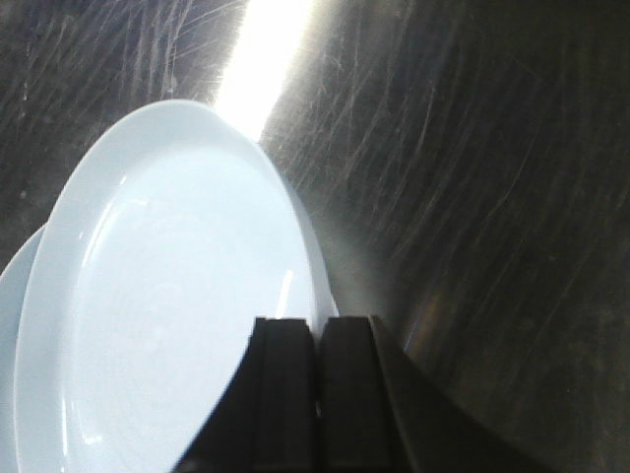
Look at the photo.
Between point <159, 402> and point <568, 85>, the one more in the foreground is point <159, 402>.
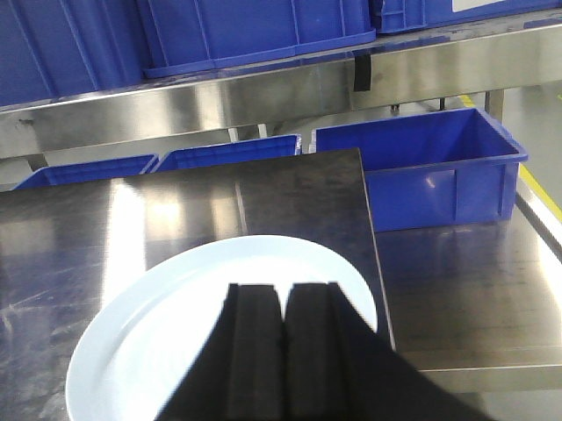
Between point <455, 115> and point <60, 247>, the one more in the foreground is point <60, 247>.
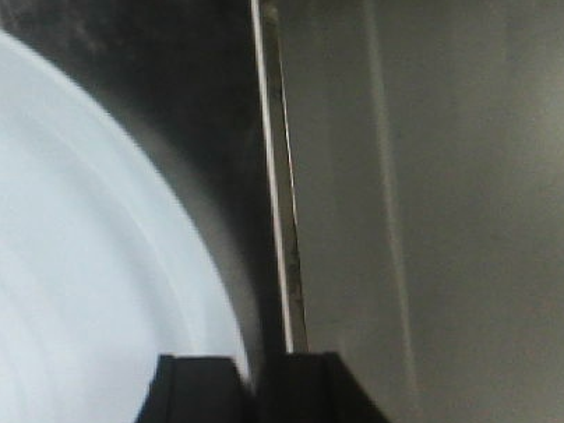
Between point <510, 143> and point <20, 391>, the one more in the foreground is point <20, 391>.
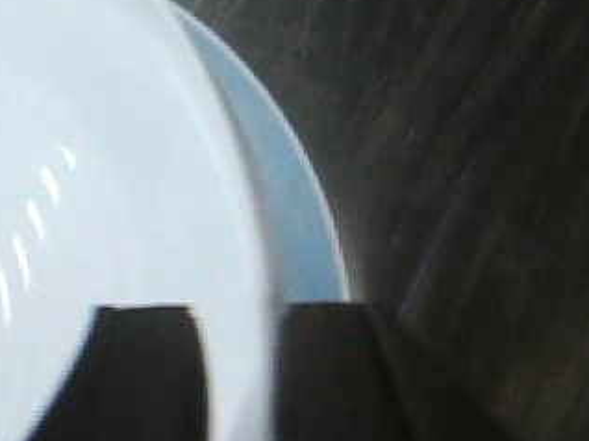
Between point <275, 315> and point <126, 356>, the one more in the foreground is point <126, 356>.
